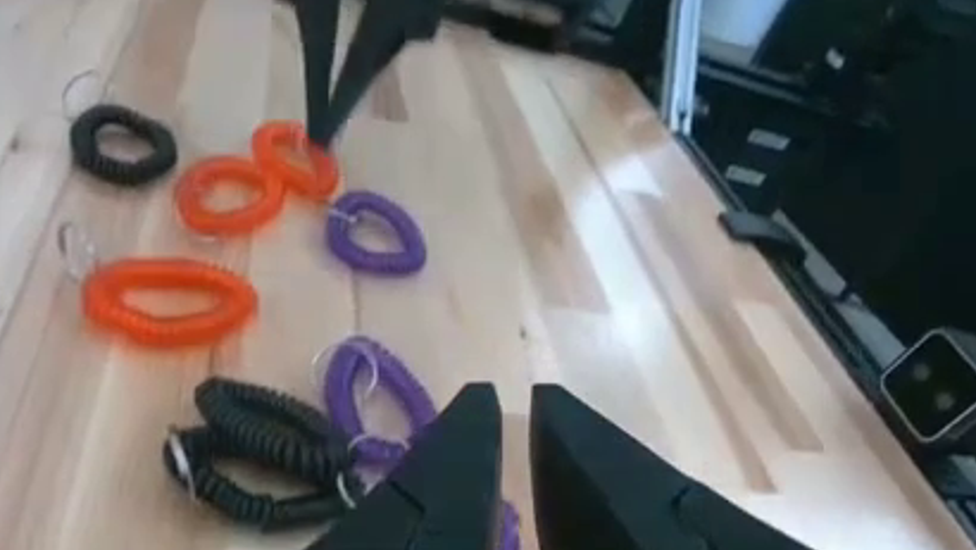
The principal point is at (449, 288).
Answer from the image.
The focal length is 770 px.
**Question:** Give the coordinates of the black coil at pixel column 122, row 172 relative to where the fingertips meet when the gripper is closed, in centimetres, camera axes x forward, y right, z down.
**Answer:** [21.9, -14.9, -6.9]

